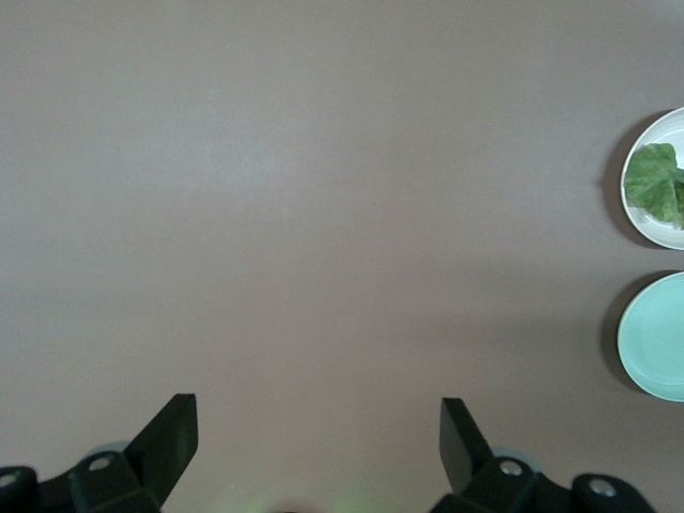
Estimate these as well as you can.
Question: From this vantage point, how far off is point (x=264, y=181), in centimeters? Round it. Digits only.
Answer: 62

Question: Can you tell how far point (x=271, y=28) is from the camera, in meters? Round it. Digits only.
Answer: 0.59

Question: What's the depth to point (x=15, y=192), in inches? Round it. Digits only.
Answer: 25

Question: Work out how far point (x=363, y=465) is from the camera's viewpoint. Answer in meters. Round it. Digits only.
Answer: 0.68

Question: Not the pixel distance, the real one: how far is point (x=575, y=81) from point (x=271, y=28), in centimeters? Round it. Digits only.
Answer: 44

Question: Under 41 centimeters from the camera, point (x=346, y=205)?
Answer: No

